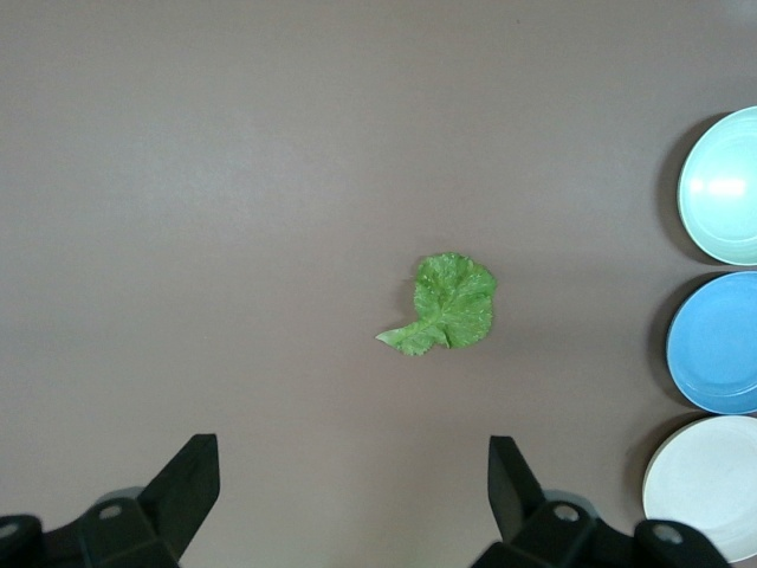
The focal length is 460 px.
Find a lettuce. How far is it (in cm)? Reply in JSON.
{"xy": [447, 304], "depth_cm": 61.0}
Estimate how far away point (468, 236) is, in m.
0.607
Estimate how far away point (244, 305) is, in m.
0.617
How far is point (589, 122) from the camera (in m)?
0.587
